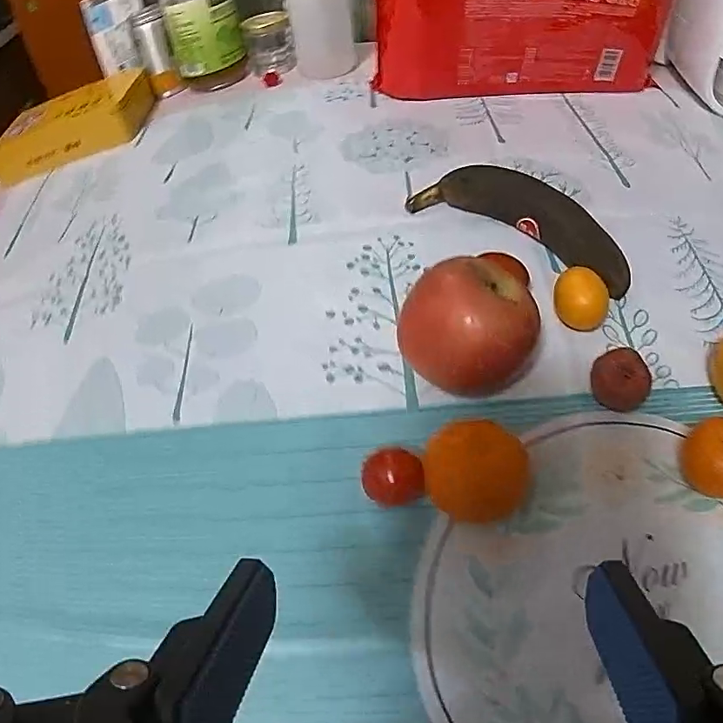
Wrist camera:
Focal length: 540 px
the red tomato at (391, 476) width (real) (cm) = 3
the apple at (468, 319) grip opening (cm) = 6
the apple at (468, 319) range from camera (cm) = 23
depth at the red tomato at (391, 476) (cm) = 22
